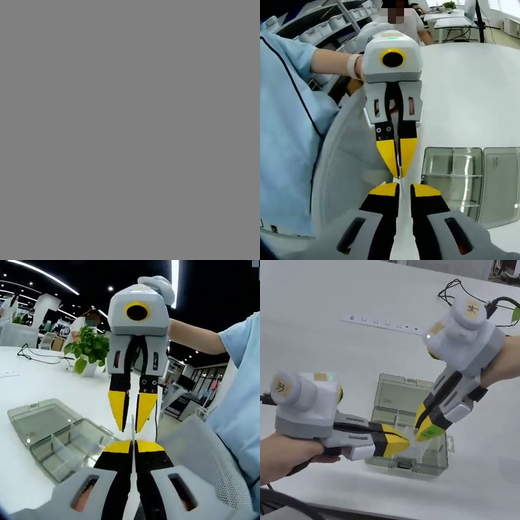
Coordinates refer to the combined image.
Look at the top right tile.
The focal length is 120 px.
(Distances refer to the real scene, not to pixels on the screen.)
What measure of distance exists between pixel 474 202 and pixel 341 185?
29.2cm

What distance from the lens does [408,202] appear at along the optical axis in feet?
0.714

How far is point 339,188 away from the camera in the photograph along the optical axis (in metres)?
0.231

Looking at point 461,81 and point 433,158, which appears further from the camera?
point 461,81

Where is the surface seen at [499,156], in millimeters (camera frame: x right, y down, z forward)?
(212, 52, 142)

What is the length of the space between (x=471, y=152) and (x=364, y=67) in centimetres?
22.4

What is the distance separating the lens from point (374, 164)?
11.56 inches

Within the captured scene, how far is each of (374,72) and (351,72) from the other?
0.423 ft

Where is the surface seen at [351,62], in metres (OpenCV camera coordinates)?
(-0.087, -0.145, 0.208)

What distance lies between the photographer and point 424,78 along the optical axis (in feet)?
1.234

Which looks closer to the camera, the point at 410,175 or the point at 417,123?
the point at 417,123

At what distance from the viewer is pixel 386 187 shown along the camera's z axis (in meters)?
0.095

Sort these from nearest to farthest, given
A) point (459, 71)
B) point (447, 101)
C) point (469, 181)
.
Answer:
point (469, 181) → point (447, 101) → point (459, 71)

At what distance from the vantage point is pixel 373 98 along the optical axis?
0.145m

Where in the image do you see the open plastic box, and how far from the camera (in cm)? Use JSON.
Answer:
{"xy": [476, 178], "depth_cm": 16.7}

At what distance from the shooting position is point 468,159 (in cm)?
19.7

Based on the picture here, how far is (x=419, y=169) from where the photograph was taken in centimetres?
24.3

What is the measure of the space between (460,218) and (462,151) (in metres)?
0.171
